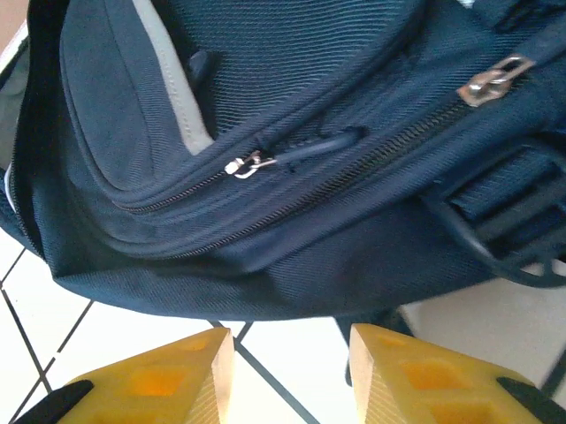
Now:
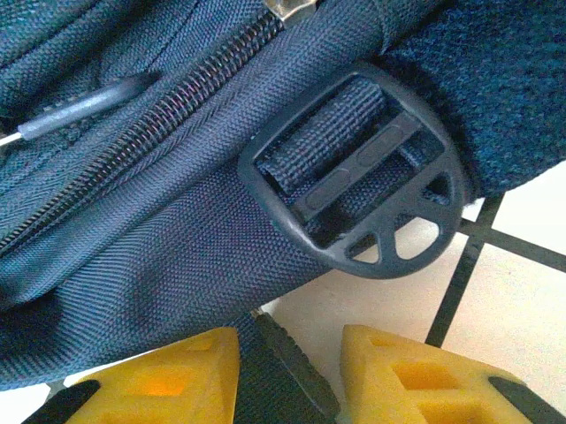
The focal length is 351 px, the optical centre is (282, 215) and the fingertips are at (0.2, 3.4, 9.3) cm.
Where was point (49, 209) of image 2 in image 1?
[283, 212]
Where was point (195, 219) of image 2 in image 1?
[391, 230]
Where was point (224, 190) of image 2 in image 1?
[414, 214]
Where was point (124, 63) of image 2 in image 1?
[339, 118]
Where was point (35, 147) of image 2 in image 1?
[269, 169]
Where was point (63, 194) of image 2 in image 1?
[294, 203]
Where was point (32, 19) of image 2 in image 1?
[302, 93]
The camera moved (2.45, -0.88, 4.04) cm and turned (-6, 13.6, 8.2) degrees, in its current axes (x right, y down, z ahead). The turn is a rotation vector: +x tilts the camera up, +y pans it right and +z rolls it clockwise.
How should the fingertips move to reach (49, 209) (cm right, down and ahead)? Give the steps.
In image 1: (283, 212)
Lens distortion: small
With the camera's turn undone = (283, 212) rotated by (6, -13.6, -8.2) degrees = (195, 180)
Shift in x = 195 − 49 = 146 px
Pixels from centre = 195 − 282 = -87 px
Depth = (focal length × move right − pixels from centre × move ahead) ÷ shift = (351 × 2.45 − (-87) × 4.04) ÷ 146 = (859.95 − (-351.48)) ÷ 146 = 1211.43 ÷ 146 = 8.3 cm
Right of the camera = (x − centre x) × depth ÷ focal length = (49 − 282) × 8.3 ÷ 351 = -5.5 cm
Down from the camera = (y − centre y) × depth ÷ focal length = (209 − 215) × 8.3 ÷ 351 = -0.1 cm
Offset = (right, down, depth) − fingertips = (-5.5, -0.1, 8.3) − (0.2, 3.4, 9.3) = (-5.7, -3.5, -1.0) cm
If I closed now, would that point be between the fingertips? no
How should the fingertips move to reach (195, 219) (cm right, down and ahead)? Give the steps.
In image 1: (391, 230)
Lens distortion: small
With the camera's turn undone = (391, 230) rotated by (6, -13.6, -8.2) degrees = (303, 184)
Shift in x = 303 − 195 = 108 px
Pixels from centre = 303 − 282 = 21 px
Depth = (focal length × move right − pixels from centre × move ahead) ÷ shift = (351 × 2.45 − 21 × 4.04) ÷ 108 = (859.95 − 84.84) ÷ 108 = 775.11 ÷ 108 = 7.2 cm
Right of the camera = (x − centre x) × depth ÷ focal length = (195 − 282) × 7.2 ÷ 351 = -1.8 cm
Down from the camera = (y − centre y) × depth ÷ focal length = (219 − 215) × 7.2 ÷ 351 = 0.1 cm
Offset = (right, down, depth) − fingertips = (-1.8, 0.1, 7.2) − (0.2, 3.4, 9.3) = (-2.0, -3.3, -2.1) cm
If I closed now, would that point be between the fingertips? no
